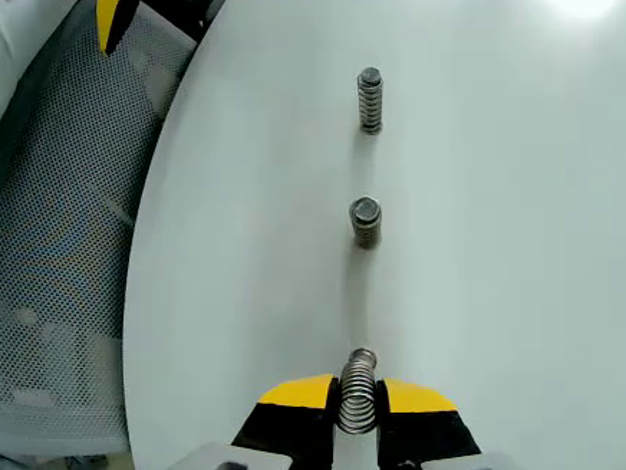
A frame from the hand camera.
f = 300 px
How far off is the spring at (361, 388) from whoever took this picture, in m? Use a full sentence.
Looking through the camera, the spring at (361, 388) is about 0.099m away.
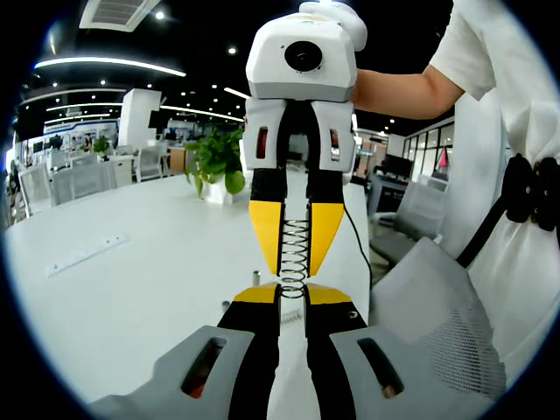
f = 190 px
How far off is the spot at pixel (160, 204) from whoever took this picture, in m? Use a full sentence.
Looking through the camera, the spot at pixel (160, 204) is about 0.607m away.
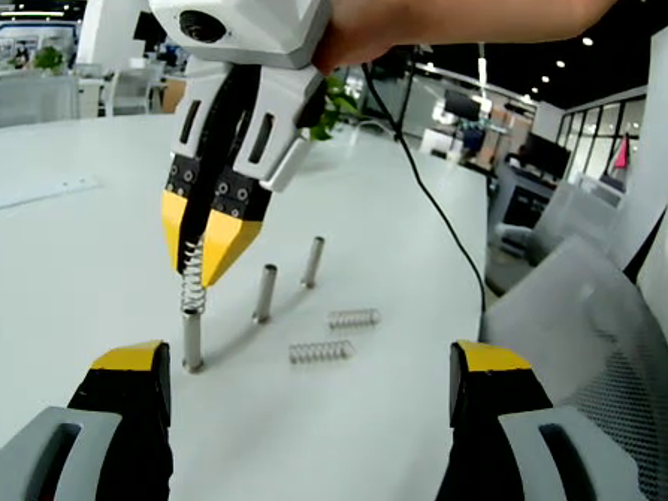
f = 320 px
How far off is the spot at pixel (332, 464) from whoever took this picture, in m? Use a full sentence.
Looking through the camera, the spot at pixel (332, 464) is about 0.180m away.
